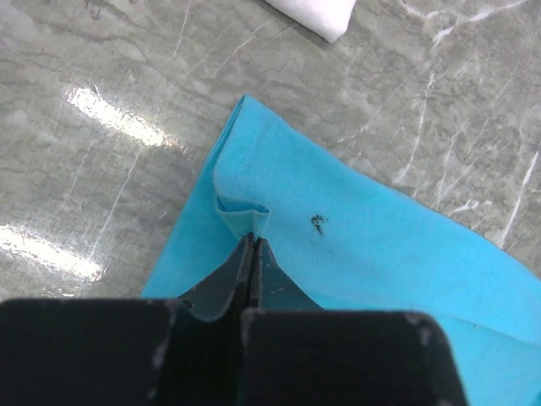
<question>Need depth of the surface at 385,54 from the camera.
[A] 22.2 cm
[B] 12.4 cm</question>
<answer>[A]</answer>
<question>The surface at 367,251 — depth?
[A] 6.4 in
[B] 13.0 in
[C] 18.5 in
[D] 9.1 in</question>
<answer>[D]</answer>
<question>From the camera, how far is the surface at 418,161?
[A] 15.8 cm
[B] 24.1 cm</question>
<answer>[B]</answer>
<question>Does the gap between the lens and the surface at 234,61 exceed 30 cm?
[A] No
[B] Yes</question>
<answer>[A]</answer>
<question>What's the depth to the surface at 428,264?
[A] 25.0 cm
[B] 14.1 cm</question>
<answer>[A]</answer>
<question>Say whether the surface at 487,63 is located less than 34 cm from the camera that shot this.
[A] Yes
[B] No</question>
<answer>[A]</answer>
